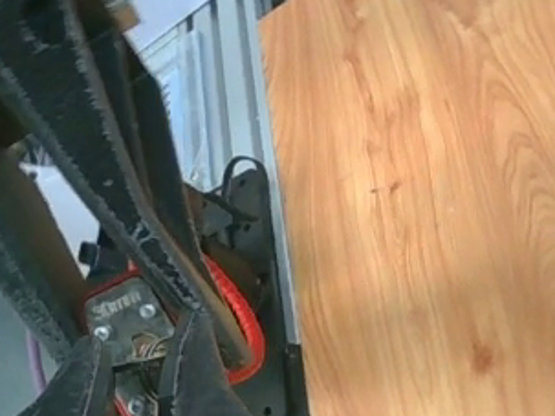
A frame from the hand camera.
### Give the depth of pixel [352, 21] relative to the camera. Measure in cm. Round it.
Maybe 61 centimeters.

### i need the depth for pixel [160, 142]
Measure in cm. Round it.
The camera is 19 centimeters from pixel [160, 142].

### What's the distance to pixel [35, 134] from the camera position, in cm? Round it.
That's 14 centimeters.

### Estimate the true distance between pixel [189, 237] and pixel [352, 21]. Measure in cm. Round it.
Best guess: 47 centimeters.

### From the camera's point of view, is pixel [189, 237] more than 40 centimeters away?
No

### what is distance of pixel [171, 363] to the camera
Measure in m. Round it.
I'd estimate 0.13 meters.

